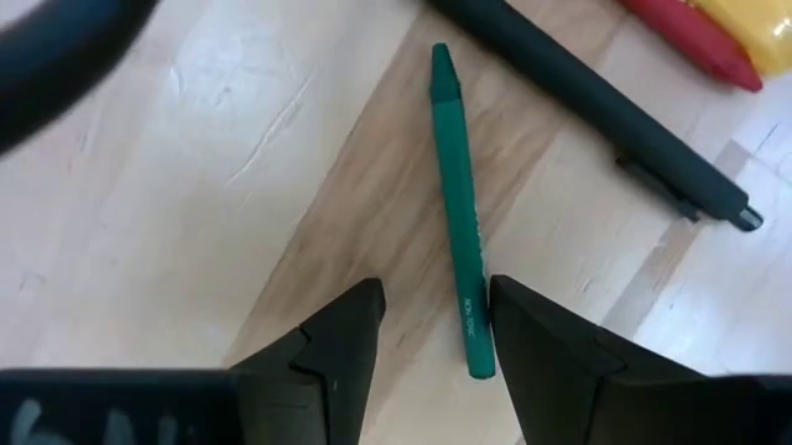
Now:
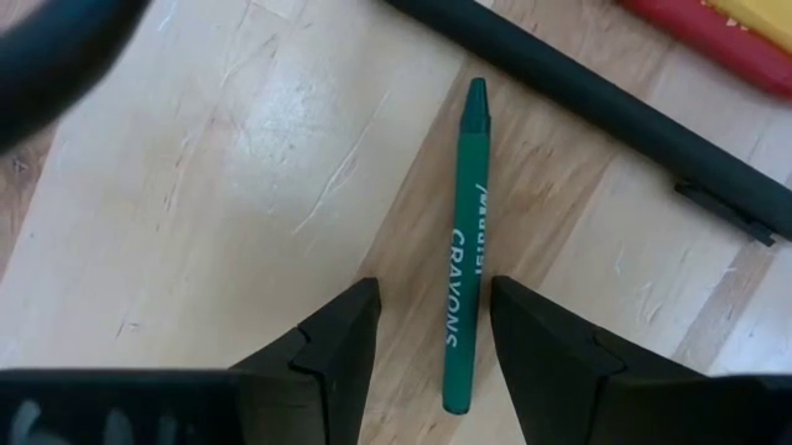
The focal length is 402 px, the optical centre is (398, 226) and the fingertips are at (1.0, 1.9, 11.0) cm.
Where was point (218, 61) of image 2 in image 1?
out of view
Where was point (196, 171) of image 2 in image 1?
[116, 109]
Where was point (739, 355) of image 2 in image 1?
[659, 325]
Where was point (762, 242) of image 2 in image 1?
[689, 219]
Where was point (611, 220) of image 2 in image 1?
[554, 191]
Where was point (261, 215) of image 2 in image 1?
[192, 165]
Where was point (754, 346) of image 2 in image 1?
[673, 317]
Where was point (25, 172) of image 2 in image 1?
out of view
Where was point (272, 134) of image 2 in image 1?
[207, 73]
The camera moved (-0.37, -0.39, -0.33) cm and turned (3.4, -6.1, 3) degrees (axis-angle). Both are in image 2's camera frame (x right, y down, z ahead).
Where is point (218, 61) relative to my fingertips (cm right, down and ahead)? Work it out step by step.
In image 1: out of view, so can't triangulate
Estimated depth ≈ 9.4 cm
Right of the camera = (x - centre x) · depth / focal length = (218 - 398) · 9.4 / 402 = -4.2 cm
Down from the camera = (y - centre y) · depth / focal length = (61 - 226) · 9.4 / 402 = -3.9 cm
Offset = (right, down, depth) - fingertips = (-4.2, -3.9, 9.4) - (1.0, 1.9, 11.0) = (-5.2, -5.8, -1.6) cm
Between the fingers? no
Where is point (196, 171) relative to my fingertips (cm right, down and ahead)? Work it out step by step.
In image 1: (116, 109)
Lens distortion: small
Corrected for the turn = (116, 109) rotated by (-3.4, 6.1, -3) degrees = (174, 154)
Disparity in x = 174 - 196 = -22 px
Pixels from centre = 174 - 398 = -224 px
Depth = (focal length · move right - pixels from centre · move ahead) / disparity = (402 · (-0.37) - (-224) · (-0.33)) / (-22) = (-148.74 - 73.92) / (-22) = -222.66 / (-22) = 10.1 cm
Right of the camera = (x - centre x) · depth / focal length = (196 - 398) · 10.1 / 402 = -5.1 cm
Down from the camera = (y - centre y) · depth / focal length = (171 - 226) · 10.1 / 402 = -1.4 cm
Offset = (right, down, depth) - fingertips = (-5.1, -1.4, 10.1) - (1.0, 1.9, 11.0) = (-6.1, -3.3, -0.9) cm
Between the fingers? no
